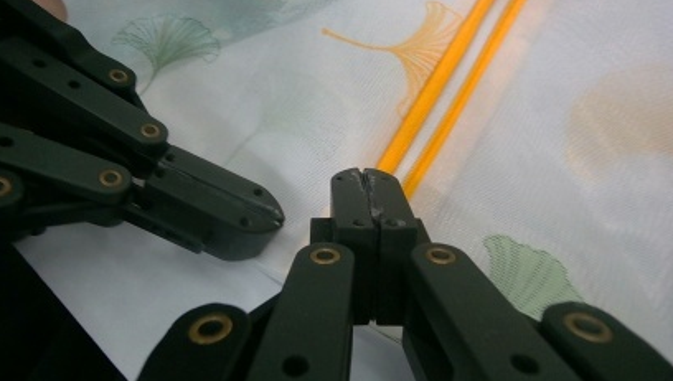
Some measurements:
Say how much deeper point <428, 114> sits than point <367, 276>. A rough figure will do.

~5 centimeters.

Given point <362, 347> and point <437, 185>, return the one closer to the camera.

Point <362, 347>.

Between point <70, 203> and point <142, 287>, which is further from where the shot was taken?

Point <142, 287>.

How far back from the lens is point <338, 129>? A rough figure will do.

~14 centimeters.

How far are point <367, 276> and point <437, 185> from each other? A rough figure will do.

~5 centimeters.

